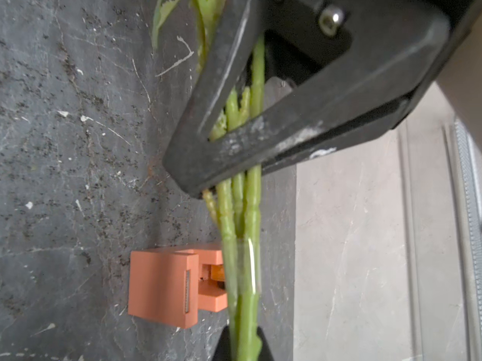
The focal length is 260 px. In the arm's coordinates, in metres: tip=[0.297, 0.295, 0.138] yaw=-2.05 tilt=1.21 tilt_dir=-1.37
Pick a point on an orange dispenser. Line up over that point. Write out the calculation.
Orange dispenser: pixel (174, 275)
Where the gripper would land: (57, 298)
Offset right in the image ≈ 0.043 m
Offset up in the image ≈ 0.010 m
Image right, in the arm's axes = (cos(yaw), sin(yaw)) = (cos(-2.05), sin(-2.05)) = (-0.461, -0.887)
Image up, in the arm's axes = (-sin(yaw), cos(yaw)) = (0.887, -0.461)
Move = offset right * image right + offset up * image up = 0.043 * (-0.461, -0.887) + 0.010 * (0.887, -0.461) = (-0.011, -0.043) m
Goal = tip + move = (0.297, 0.295) + (-0.011, -0.043) = (0.286, 0.252) m
Distance to move = sqrt((-0.011)^2 + (-0.043)^2) = 0.044 m
Already lined up (within 0.02 m)? 0.044 >= 0.02, so no
